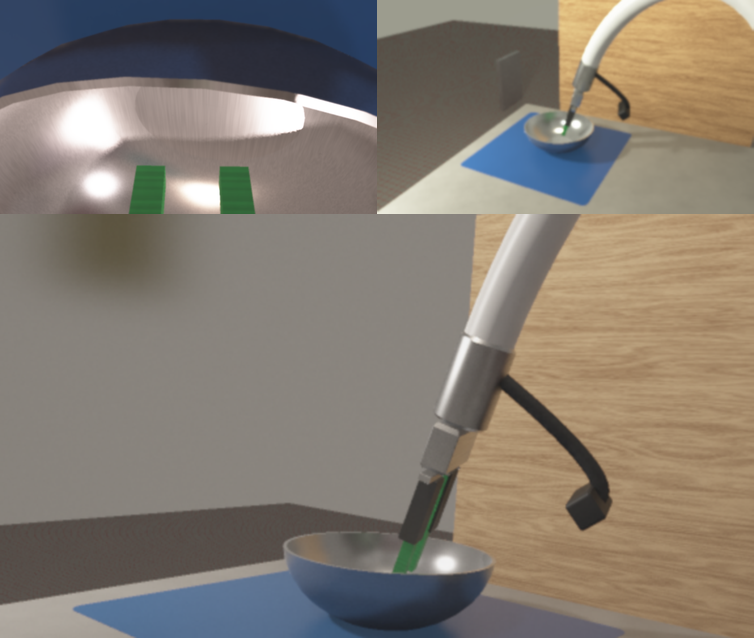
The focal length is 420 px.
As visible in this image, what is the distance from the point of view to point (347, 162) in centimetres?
19.3

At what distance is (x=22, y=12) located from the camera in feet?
0.53

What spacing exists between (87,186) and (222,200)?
0.326 feet

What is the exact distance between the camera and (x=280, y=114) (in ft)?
0.61

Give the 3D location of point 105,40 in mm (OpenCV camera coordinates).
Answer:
(-21, -17, 104)

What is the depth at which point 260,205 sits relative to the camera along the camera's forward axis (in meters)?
0.23

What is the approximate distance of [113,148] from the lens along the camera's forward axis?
0.22 m

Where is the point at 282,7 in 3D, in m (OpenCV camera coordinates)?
(0.032, -0.034, 0.143)

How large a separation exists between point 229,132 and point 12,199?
10.5 centimetres

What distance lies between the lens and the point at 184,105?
19.0 centimetres

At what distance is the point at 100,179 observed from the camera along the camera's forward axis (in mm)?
224

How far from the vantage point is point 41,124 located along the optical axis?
181 mm

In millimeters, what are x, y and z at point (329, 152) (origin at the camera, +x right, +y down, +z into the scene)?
(67, 22, 198)

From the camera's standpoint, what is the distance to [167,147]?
222 mm
